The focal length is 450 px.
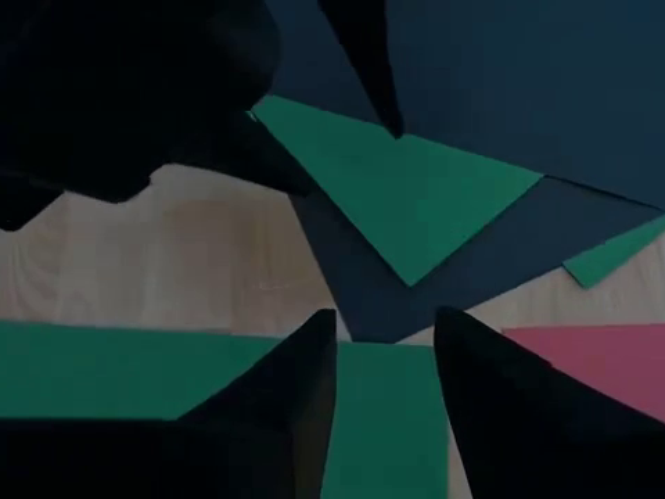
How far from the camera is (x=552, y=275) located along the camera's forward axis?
0.202 metres

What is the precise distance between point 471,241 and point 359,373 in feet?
0.262

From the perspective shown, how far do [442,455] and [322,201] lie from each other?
12.5 cm

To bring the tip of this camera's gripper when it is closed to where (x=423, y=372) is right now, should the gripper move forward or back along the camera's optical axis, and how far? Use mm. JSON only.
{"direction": "forward", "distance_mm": 86}

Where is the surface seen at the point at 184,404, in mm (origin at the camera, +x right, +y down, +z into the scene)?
(-65, 68, 198)

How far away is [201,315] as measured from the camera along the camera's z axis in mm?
208

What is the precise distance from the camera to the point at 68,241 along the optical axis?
0.222 meters

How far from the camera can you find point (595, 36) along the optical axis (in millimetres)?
231

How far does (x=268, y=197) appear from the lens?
0.726ft

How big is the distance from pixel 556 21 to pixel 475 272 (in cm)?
14.6

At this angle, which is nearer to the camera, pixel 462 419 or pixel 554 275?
pixel 462 419

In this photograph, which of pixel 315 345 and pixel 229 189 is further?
pixel 229 189

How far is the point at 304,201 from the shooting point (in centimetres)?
22.0

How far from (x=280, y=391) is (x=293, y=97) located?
0.198 metres

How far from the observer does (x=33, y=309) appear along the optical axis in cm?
21.5

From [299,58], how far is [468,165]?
10.6 cm

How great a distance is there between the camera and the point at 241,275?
0.212 m

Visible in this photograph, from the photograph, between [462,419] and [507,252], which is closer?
[462,419]

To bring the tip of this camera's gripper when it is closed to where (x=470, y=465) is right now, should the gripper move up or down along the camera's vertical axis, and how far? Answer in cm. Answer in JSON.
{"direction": "down", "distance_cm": 2.1}

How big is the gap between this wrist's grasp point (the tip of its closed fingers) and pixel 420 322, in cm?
9.7

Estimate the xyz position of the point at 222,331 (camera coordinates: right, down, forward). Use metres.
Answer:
(-0.050, 0.038, 0.206)

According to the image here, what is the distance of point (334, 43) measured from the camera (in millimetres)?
241

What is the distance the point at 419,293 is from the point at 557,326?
0.063m

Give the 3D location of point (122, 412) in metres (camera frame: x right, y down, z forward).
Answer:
(-0.093, 0.072, 0.199)

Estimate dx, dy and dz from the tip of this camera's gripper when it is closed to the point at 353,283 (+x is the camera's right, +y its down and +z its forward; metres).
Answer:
(-0.002, -0.003, 0.099)
